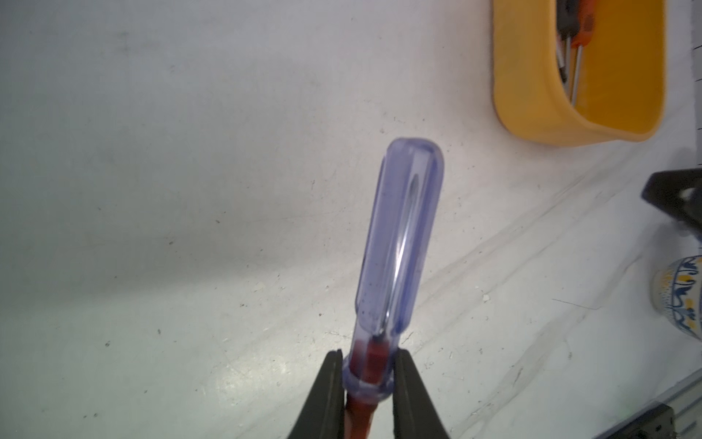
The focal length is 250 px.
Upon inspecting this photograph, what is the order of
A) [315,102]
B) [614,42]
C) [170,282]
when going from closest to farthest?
[170,282]
[315,102]
[614,42]

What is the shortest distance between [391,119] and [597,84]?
0.25 m

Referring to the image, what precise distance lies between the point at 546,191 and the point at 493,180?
78 millimetres

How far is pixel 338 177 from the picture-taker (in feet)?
0.61

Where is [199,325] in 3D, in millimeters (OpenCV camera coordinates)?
(-101, 62, 154)

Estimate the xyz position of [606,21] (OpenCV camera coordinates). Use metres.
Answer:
(0.268, -0.202, 0.267)

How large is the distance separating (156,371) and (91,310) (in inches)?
1.89

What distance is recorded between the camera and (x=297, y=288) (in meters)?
0.17

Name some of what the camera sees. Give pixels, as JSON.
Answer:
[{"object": "screwdriver", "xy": [398, 235]}]

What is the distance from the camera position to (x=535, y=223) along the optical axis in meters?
0.26

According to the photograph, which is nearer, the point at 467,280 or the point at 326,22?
the point at 326,22

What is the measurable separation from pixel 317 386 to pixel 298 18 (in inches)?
8.29

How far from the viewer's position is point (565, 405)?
0.915ft

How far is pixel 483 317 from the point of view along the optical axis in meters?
0.24

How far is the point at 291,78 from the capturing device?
174 millimetres

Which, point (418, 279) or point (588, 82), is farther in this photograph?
point (588, 82)

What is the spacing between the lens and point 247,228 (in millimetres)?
164

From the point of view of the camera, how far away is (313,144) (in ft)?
0.59
